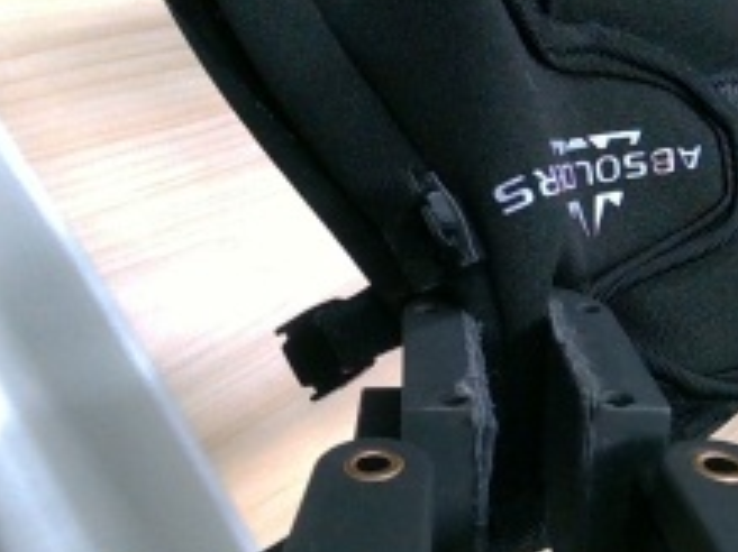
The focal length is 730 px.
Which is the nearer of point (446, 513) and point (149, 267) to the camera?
point (446, 513)

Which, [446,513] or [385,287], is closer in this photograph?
[446,513]

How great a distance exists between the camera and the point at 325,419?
10.93 inches

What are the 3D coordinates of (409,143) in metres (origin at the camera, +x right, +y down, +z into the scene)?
(0.006, -0.018, 0.099)

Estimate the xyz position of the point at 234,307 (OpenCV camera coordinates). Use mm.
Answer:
(-51, 13, 288)

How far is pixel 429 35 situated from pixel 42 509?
0.193 meters

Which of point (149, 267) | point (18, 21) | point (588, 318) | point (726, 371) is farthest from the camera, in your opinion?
point (18, 21)

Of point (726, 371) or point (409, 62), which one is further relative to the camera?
point (726, 371)

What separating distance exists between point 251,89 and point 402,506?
59mm

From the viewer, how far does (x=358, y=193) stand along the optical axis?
9.8cm

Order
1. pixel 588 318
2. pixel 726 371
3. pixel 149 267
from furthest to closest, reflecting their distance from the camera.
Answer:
pixel 149 267, pixel 726 371, pixel 588 318

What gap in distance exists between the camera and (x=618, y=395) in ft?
0.252

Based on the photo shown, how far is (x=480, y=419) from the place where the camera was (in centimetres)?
7.8

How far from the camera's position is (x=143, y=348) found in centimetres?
26.6

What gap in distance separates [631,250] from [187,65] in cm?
27.3

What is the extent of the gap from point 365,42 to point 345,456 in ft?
0.181

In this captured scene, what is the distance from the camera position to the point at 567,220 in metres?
0.105

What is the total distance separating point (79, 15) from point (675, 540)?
340 millimetres

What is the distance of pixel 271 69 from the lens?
96 mm

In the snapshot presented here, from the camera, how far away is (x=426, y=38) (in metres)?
0.099

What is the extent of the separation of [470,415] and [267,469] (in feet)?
0.646

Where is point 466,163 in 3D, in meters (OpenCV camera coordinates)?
(0.013, -0.015, 0.097)

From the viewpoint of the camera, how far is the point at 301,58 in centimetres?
9.6
